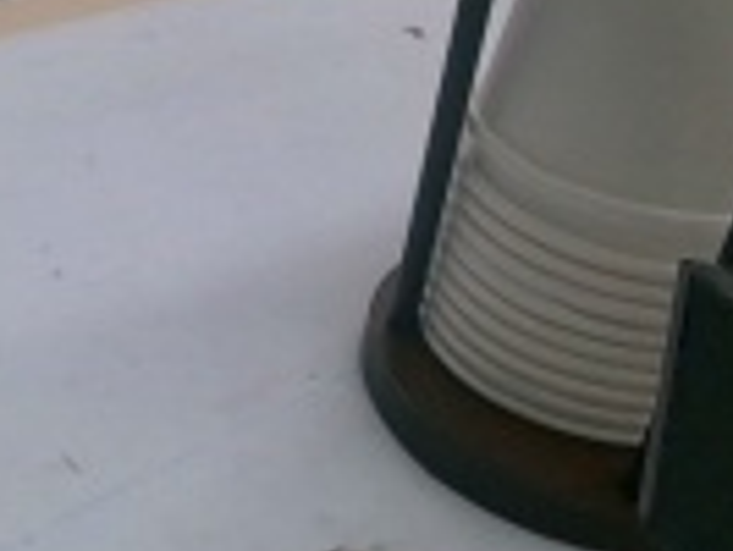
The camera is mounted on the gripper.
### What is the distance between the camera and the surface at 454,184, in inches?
10 in.

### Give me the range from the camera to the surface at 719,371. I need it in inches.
4 in.

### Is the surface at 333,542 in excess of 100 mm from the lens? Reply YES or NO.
YES.

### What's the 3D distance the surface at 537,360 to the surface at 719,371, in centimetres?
15 cm.

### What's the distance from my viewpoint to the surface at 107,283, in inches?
12 in.

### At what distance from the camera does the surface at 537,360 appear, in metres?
0.26 m.

